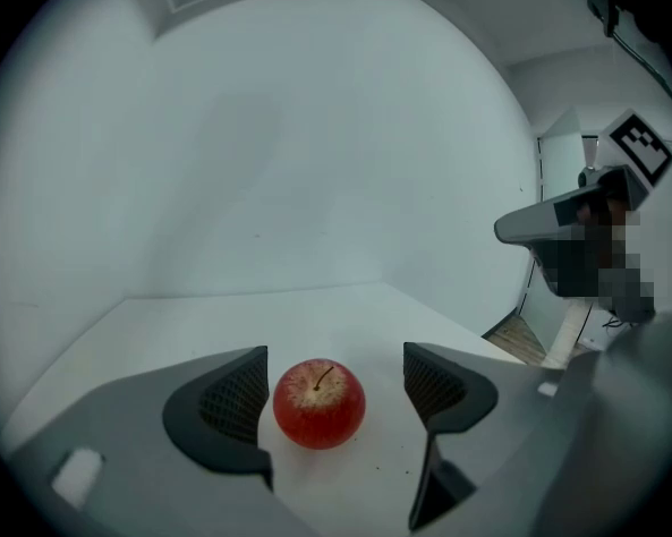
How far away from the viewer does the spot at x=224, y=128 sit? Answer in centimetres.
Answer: 30.5 centimetres
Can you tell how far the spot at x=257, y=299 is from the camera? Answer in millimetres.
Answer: 407 millimetres
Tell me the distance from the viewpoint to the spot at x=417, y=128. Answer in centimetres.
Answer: 46.9 centimetres
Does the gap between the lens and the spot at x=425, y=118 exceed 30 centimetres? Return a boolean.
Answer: true
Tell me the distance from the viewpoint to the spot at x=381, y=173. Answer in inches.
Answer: 18.6 inches
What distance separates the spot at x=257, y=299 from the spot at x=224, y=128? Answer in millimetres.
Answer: 433 millimetres
